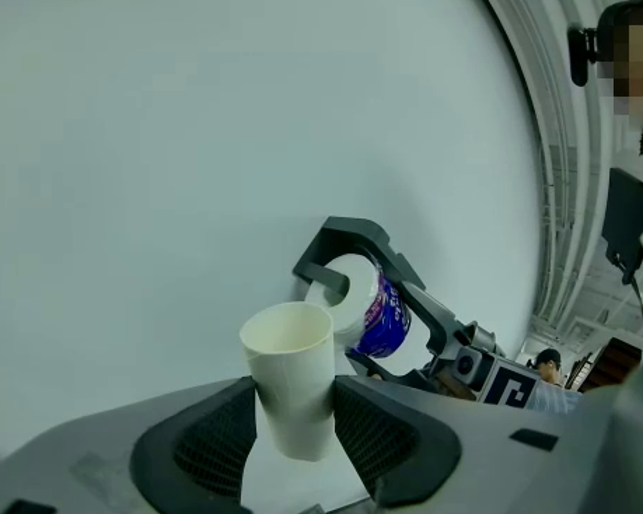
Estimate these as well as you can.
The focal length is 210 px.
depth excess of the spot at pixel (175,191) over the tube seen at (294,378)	5.0 inches
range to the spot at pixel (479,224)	23.7 inches
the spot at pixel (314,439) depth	3.5 inches
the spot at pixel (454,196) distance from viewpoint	19.2 inches
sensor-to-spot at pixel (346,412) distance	3.1 inches
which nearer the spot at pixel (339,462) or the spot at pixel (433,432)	the spot at pixel (433,432)
